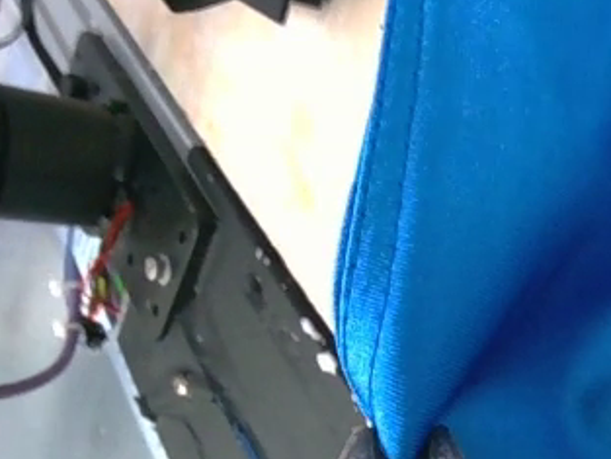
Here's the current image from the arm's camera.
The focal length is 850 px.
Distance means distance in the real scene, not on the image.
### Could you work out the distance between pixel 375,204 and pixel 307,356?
18.1 centimetres

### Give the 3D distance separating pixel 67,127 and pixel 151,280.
8.1 centimetres

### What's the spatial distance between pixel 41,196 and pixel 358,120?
18.3 centimetres

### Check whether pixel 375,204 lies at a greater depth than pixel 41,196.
No

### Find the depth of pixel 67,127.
41.8 centimetres

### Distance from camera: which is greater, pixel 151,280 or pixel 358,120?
Pixel 151,280

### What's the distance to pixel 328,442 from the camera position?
29.1 centimetres

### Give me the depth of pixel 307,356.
30.7 centimetres

